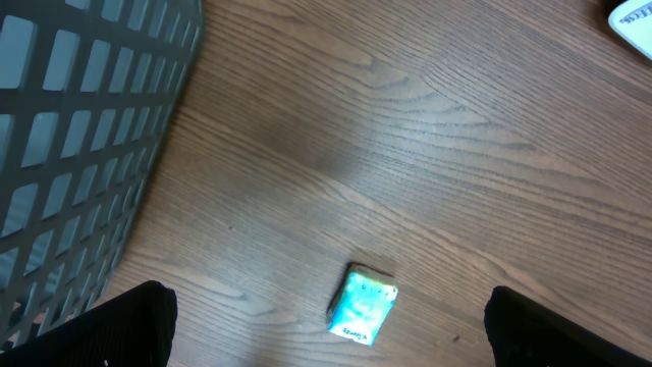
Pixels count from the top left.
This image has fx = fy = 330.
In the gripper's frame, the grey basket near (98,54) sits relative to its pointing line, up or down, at 59 millimeters up.
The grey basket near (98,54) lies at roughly 158 millimeters from the camera.
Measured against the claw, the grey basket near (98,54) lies left.
